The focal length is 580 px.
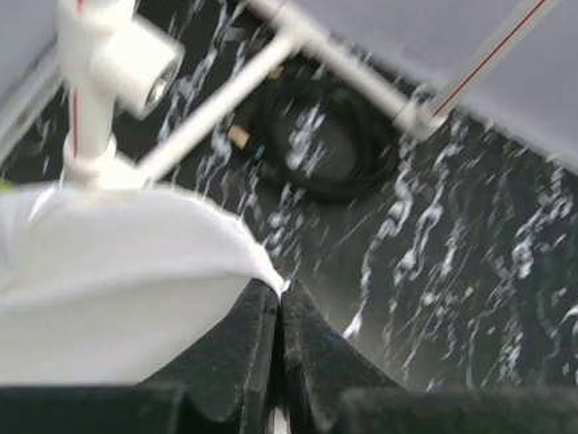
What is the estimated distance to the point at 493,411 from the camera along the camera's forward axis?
0.108 ft

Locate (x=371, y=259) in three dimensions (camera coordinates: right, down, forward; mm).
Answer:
(90, 46, 636)

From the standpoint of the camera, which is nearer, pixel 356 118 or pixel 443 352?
pixel 443 352

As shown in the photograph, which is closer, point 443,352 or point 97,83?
point 97,83

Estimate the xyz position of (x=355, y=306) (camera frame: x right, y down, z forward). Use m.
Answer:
(0.069, 0.093, 0.606)

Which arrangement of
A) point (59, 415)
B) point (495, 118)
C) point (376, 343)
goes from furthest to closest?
point (495, 118) > point (376, 343) > point (59, 415)

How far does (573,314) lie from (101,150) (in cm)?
58.5

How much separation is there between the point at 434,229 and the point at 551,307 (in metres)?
0.171

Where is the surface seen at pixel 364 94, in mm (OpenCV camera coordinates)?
(93, -152, 716)

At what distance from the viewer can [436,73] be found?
77.6cm

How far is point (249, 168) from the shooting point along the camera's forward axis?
2.076 ft

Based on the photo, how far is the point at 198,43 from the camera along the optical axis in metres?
0.680

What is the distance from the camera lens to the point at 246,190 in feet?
2.035

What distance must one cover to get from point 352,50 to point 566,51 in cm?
26.2

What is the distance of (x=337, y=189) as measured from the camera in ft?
2.090

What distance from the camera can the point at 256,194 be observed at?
622mm

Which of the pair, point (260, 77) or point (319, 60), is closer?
point (260, 77)

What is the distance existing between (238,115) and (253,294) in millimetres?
542

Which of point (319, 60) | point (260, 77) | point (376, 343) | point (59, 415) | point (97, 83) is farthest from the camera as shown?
point (319, 60)

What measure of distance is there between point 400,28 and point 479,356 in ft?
1.371

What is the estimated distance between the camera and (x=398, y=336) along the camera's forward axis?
23.90 inches

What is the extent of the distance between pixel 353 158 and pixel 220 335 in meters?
0.596

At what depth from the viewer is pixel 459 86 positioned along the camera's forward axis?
2.073ft
